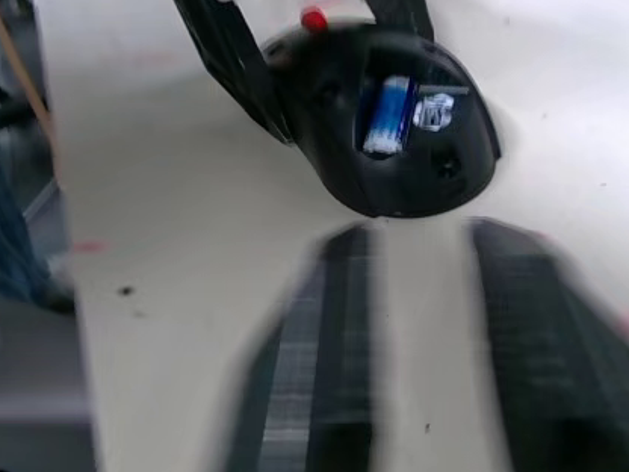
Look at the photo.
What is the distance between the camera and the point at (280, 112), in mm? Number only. 195
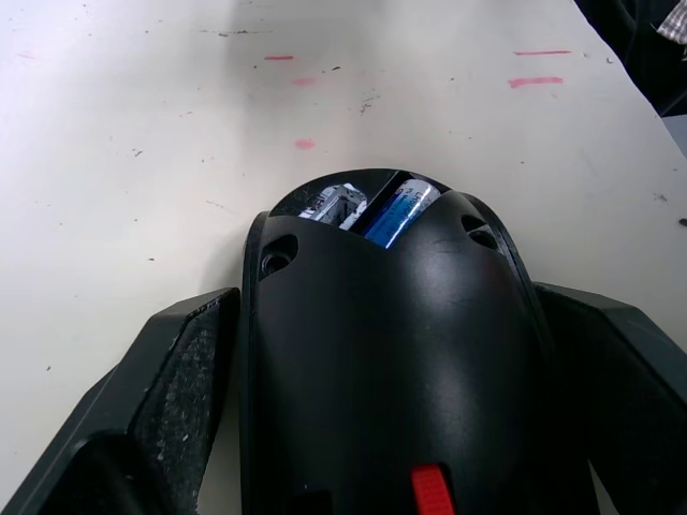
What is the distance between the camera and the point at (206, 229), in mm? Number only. 122
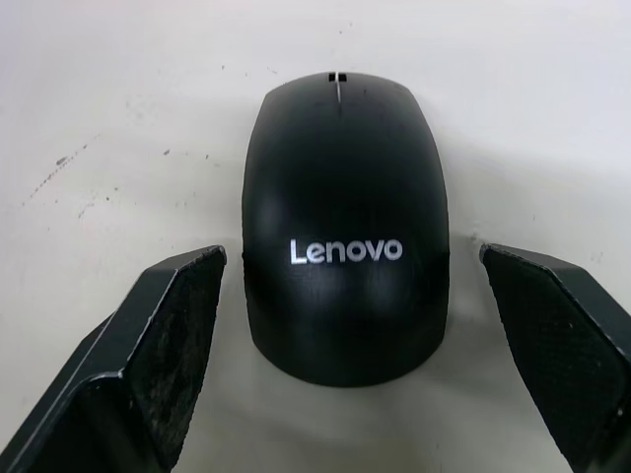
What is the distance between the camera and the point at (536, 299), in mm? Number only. 75
